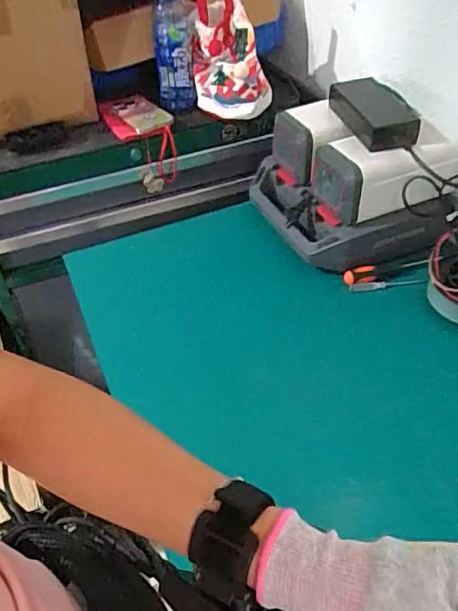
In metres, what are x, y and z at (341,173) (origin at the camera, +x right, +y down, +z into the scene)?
(0.162, -0.190, 0.823)

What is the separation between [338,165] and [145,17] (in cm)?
42.3

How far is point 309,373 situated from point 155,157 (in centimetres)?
46.9

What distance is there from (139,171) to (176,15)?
25.5 cm

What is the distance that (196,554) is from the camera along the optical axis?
0.29m

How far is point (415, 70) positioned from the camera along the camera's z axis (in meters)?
1.09

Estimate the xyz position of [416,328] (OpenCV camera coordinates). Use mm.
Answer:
(280, 37, 841)

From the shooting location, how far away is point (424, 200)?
2.722 ft

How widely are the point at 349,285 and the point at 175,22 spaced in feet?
1.74

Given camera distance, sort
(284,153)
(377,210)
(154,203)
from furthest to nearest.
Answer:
(154,203) → (284,153) → (377,210)

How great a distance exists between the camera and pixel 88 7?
1019 millimetres

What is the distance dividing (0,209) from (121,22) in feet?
1.25

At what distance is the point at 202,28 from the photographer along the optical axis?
0.95m

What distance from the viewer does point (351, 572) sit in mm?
250

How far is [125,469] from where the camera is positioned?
29.3 centimetres

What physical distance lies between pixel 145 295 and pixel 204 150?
0.942 feet

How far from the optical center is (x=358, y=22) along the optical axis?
1.05 meters

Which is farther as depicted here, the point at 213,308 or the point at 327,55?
the point at 327,55

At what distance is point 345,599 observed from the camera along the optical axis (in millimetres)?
246

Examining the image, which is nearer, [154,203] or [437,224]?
[437,224]

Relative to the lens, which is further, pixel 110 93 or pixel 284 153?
pixel 110 93

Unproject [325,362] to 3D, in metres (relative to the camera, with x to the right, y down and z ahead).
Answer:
(0.161, 0.100, 0.924)

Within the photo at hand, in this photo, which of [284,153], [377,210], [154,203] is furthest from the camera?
[154,203]
